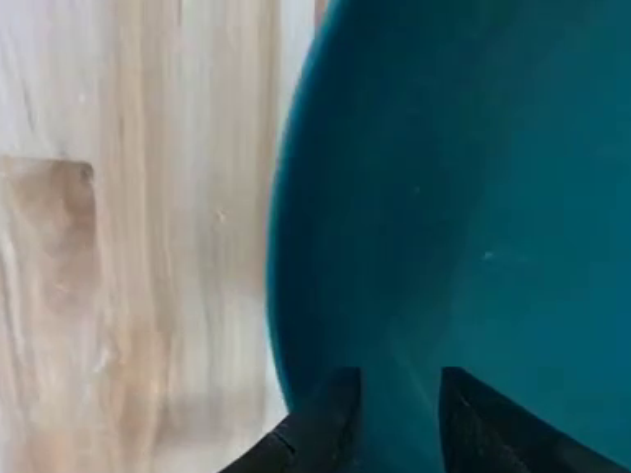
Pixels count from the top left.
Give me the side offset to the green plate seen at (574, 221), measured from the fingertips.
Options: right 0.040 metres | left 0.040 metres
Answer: right 0.040 metres
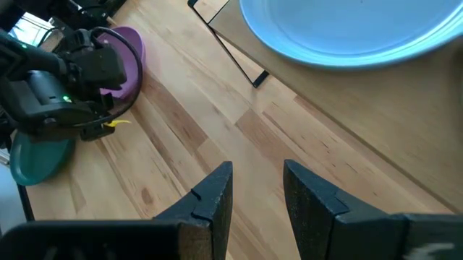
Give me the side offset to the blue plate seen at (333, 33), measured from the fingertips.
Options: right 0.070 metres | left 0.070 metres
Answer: right 0.070 metres
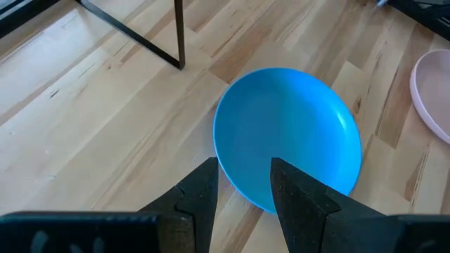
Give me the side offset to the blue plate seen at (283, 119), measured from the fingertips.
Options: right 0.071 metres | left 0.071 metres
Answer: right 0.071 metres
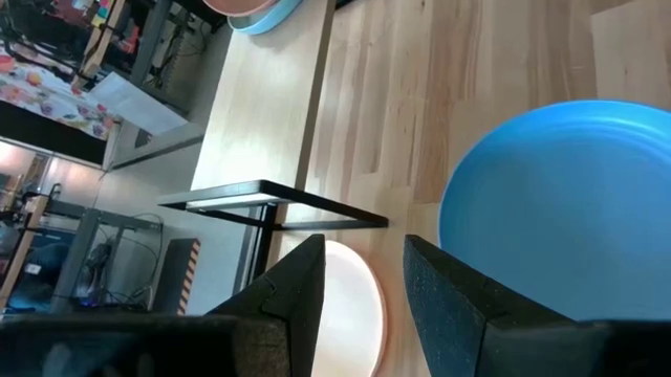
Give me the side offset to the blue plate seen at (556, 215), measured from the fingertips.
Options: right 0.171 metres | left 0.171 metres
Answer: right 0.171 metres
